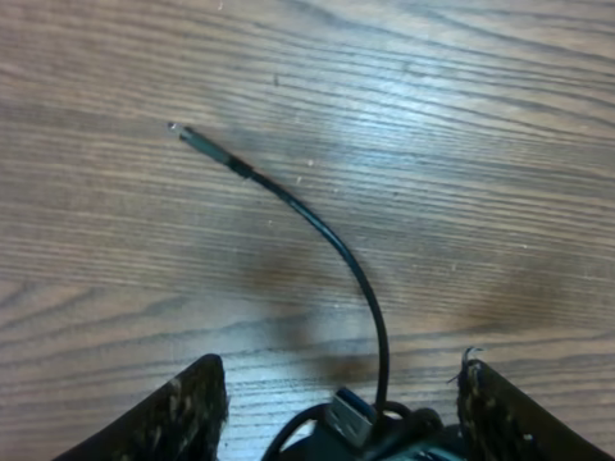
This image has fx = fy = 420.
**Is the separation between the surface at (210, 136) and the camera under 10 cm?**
No.

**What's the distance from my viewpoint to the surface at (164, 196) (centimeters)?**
23 cm.

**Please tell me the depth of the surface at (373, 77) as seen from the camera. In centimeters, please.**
21 cm.

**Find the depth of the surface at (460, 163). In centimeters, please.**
22 cm.

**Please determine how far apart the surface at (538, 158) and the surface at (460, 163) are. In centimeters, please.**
4 cm.

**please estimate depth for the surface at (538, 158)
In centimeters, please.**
22 cm.

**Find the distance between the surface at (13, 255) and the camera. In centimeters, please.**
23 cm.

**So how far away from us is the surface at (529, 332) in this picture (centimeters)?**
23 cm.

